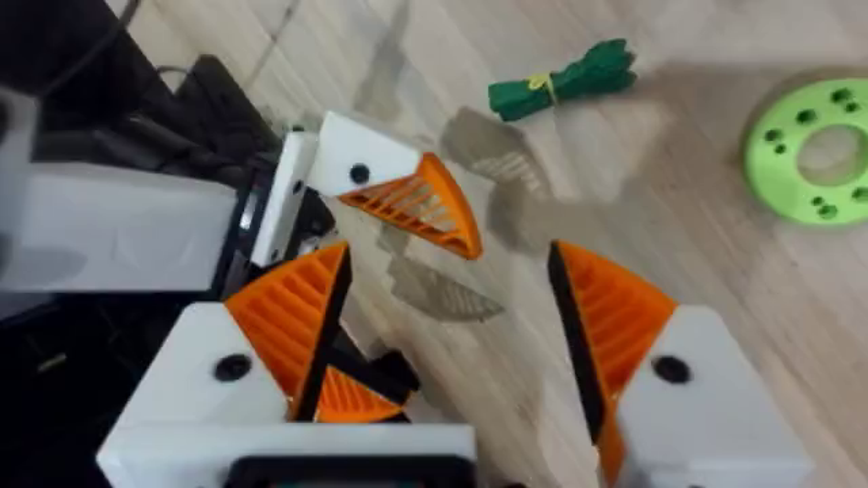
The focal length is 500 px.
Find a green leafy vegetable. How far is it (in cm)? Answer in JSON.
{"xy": [563, 79], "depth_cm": 33.7}
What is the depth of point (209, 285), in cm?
25.9
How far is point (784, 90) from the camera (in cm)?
31.2
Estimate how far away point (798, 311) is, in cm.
34.4
